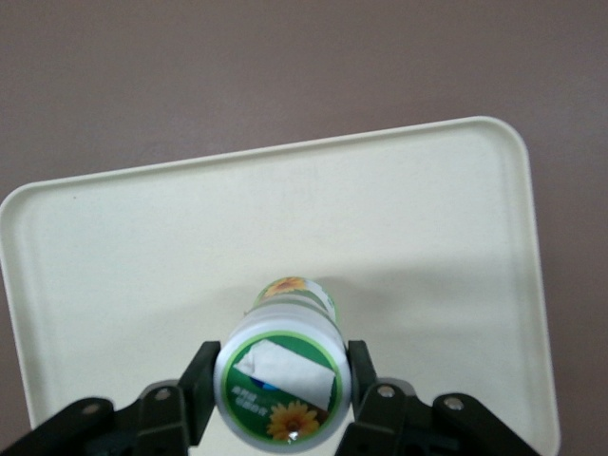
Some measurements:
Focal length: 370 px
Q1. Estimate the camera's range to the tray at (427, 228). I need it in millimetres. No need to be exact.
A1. 268 millimetres

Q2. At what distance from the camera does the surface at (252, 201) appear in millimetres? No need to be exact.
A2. 270 millimetres

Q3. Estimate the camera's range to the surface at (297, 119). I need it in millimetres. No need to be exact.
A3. 269 millimetres

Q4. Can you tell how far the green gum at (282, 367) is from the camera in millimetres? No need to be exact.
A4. 134 millimetres

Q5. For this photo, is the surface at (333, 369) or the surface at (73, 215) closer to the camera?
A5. The surface at (333, 369)

